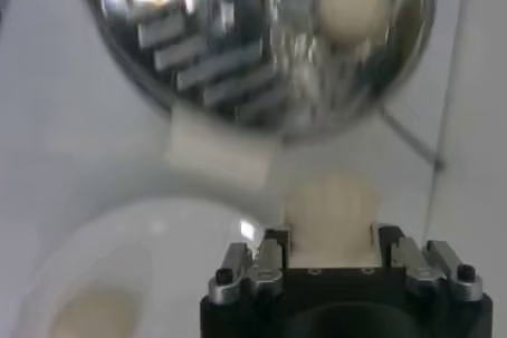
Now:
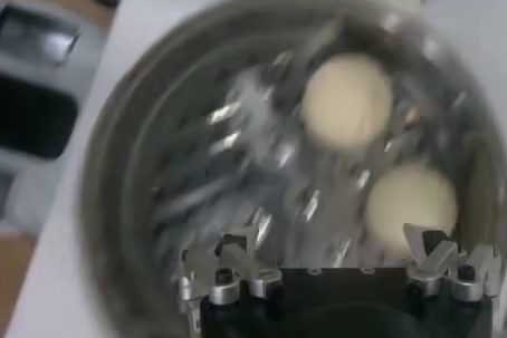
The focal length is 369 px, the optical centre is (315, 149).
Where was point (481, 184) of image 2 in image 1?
out of view
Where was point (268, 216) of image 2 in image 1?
[232, 7]
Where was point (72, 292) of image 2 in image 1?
[26, 131]
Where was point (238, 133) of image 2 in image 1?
out of view
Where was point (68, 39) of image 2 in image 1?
out of view
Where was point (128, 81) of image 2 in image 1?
out of view
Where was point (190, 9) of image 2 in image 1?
out of view
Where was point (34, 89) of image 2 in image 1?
out of view
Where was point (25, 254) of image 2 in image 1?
out of view
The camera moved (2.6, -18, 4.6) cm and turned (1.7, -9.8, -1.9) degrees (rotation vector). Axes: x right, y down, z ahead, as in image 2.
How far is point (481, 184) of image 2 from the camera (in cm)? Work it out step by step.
In image 1: out of view, so can't triangulate
Depth: about 29.6 cm
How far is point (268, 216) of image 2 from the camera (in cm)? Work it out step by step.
In image 1: (232, 7)
Lens distortion: small
Without the rotation = (232, 7) rotated by (-1.7, 9.8, 1.9) degrees = (301, 21)
Disparity in y = 21 - 216 = -195 px
Pixels from centre = 21 - 149 = -128 px
Depth = (focal length * move down - pixels from centre * move ahead) / disparity = (369 * (-18) - (-128) * 4.6) / (-195) = (-6642 - (-588.8)) / (-195) = -6053.2 / (-195) = 31.0 cm
